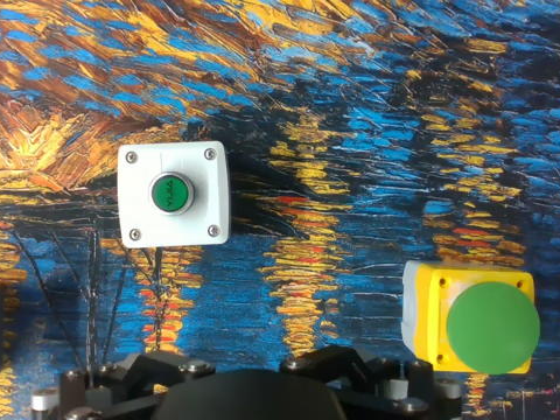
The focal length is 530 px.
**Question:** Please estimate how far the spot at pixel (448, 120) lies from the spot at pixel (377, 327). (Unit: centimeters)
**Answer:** 17.7cm

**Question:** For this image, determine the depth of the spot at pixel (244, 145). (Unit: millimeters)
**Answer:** 425mm

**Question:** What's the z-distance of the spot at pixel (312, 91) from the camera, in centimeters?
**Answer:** 42.9cm

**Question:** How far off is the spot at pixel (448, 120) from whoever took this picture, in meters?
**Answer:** 0.436m

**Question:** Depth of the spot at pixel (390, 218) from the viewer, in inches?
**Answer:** 17.1in

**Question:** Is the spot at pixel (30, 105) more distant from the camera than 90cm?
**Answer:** no

